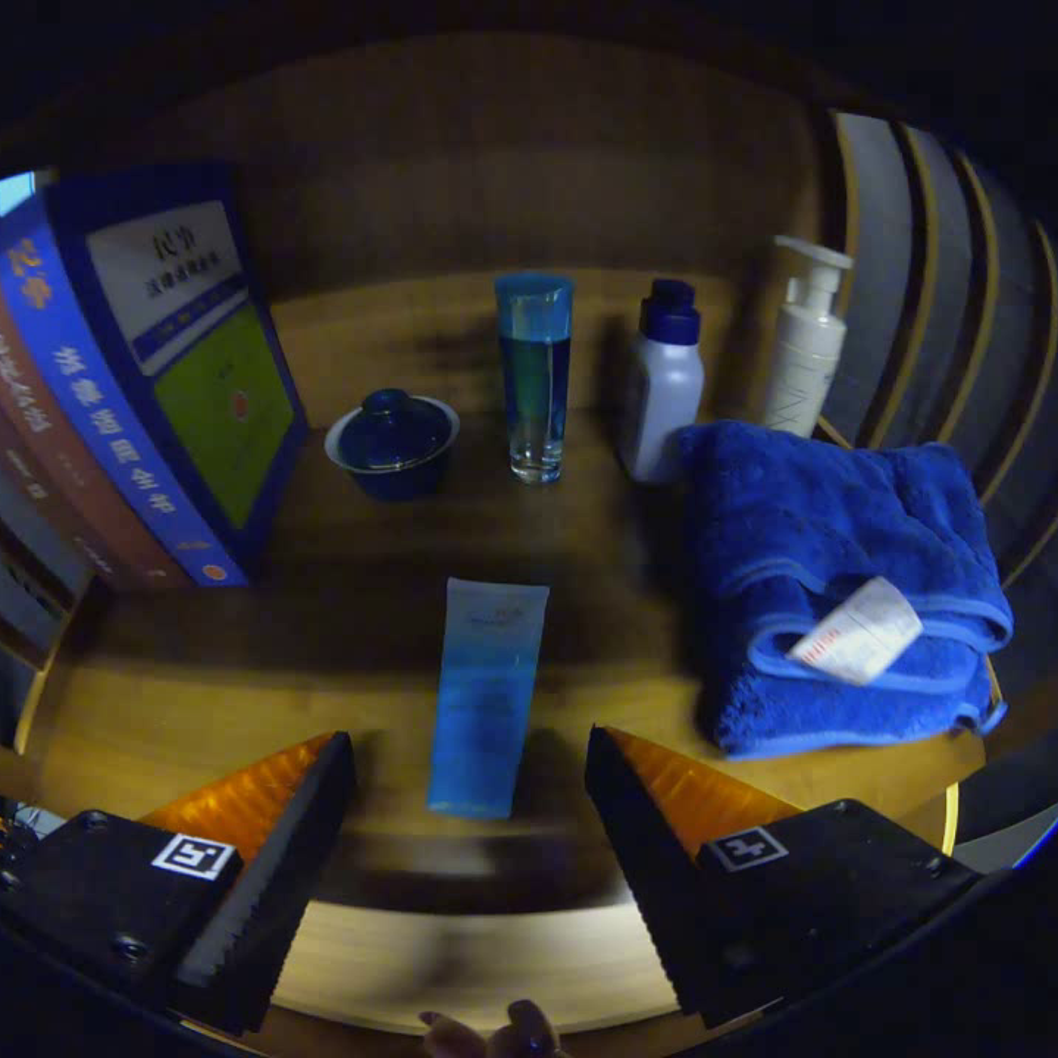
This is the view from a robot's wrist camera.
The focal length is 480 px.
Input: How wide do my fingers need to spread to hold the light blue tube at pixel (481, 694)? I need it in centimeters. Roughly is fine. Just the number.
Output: 4
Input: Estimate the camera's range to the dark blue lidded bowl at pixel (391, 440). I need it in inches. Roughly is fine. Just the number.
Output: 9
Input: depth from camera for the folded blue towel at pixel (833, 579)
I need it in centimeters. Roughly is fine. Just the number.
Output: 13
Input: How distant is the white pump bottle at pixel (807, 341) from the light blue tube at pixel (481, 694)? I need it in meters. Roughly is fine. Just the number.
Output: 0.27
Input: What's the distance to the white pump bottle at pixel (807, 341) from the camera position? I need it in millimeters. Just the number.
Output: 193
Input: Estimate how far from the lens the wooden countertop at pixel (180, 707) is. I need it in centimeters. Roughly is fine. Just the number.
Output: 19
